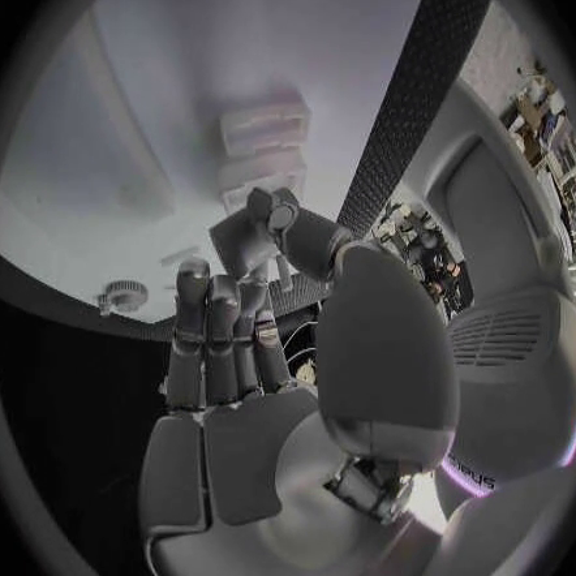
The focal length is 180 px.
Query: Is the point at <336, 213> at a shallower depth than the point at <164, 245>?
Result: No.
Query: I need to know: is the point at <347, 189> over 0.4 metres from the camera?
Result: No.
Query: How far into the scene is the point at <240, 155>, counting from the camera? Answer in a sentence.
Result: The point at <240, 155> has a depth from the camera of 0.108 metres.
